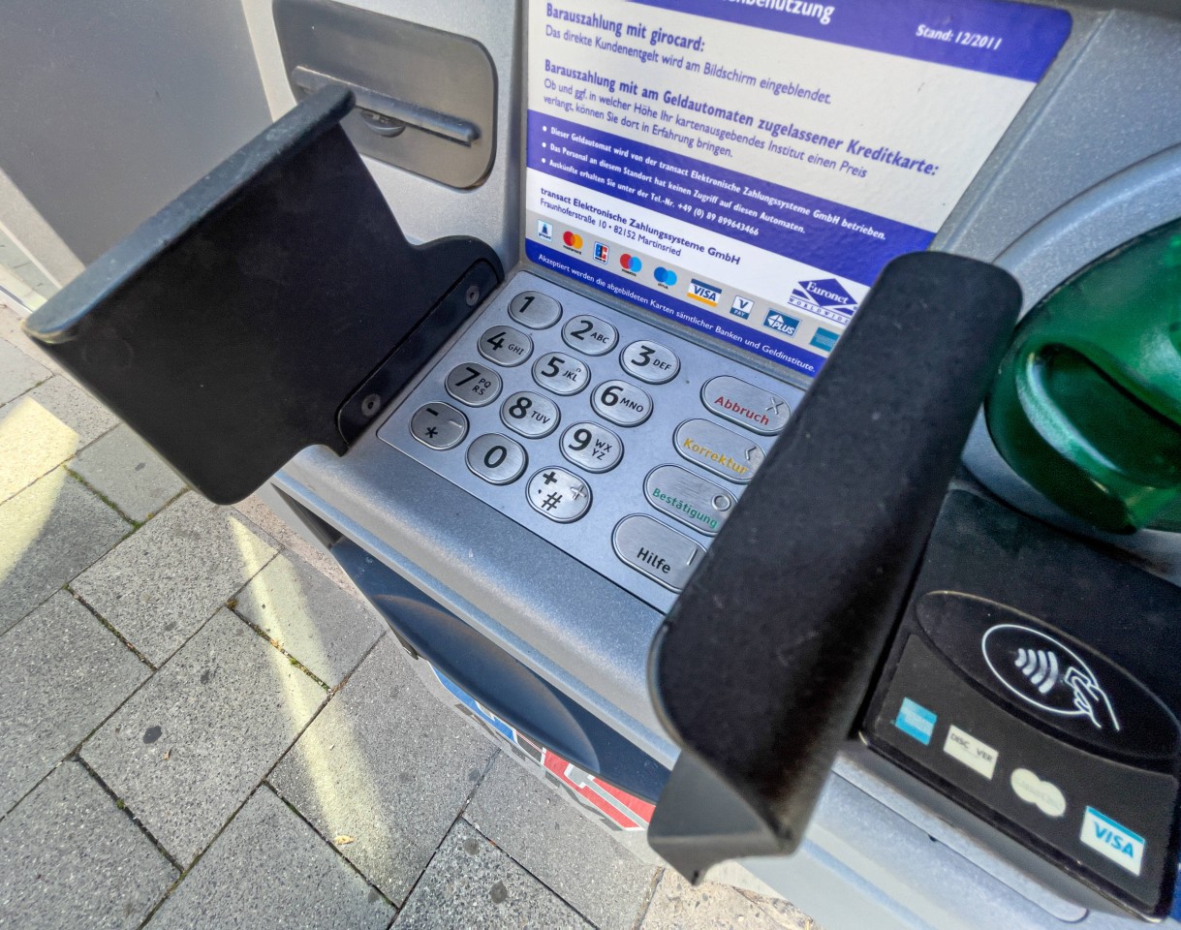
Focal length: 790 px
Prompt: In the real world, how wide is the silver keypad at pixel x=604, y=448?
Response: About 12.8 cm.

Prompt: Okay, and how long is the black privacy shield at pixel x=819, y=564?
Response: About 15.0 cm.

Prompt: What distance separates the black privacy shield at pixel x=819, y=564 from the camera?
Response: About 17.4 cm.

